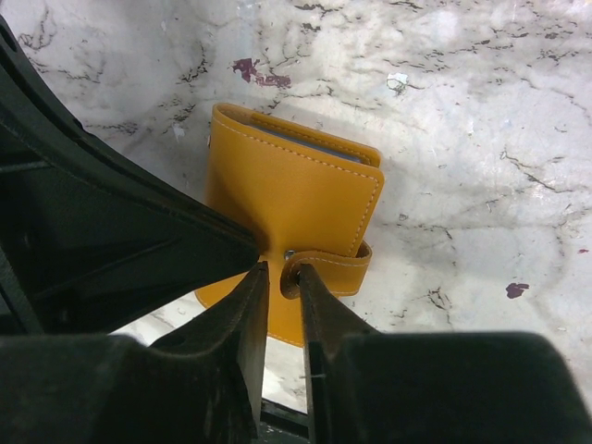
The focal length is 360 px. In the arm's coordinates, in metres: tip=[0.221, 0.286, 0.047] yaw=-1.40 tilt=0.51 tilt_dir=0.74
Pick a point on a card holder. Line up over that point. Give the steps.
Card holder: at (297, 184)
Where the gripper would land: (293, 257)
Gap right in the image ≈ 0.003 m
Gap up in the image ≈ 0.034 m
Image right, in the arm's axes = (cos(yaw), sin(yaw)) = (cos(-1.40), sin(-1.40)) = (0.170, -0.985)
Image up, in the arm's axes = (-sin(yaw), cos(yaw)) = (0.985, 0.170)
Move = gap right * image right + gap up * image up = 0.003 * (0.170, -0.985) + 0.034 * (0.985, 0.170) = (0.034, 0.003) m
Goal = tip + move = (0.221, 0.286) + (0.034, 0.003) = (0.255, 0.289) m
Distance to move = sqrt(0.034^2 + 0.003^2) = 0.034 m
Lined up to begin with (within 0.02 m)? 0.034 >= 0.02, so no
